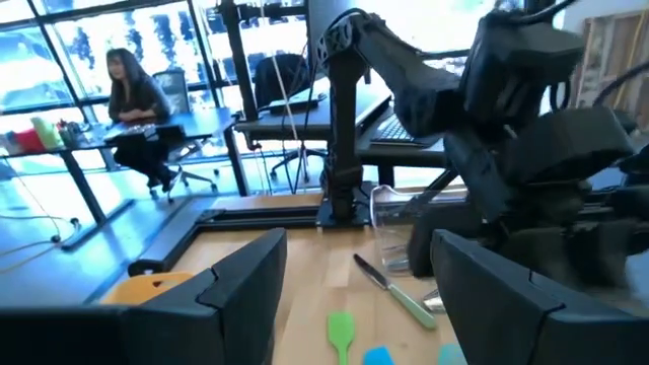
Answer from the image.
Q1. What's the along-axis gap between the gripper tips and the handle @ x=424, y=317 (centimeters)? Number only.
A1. 30

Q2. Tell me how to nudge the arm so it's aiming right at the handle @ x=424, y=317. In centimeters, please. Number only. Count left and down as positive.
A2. [-14, 30]

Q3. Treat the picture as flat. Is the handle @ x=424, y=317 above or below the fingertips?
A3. below

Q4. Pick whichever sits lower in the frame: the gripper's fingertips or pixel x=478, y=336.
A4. pixel x=478, y=336

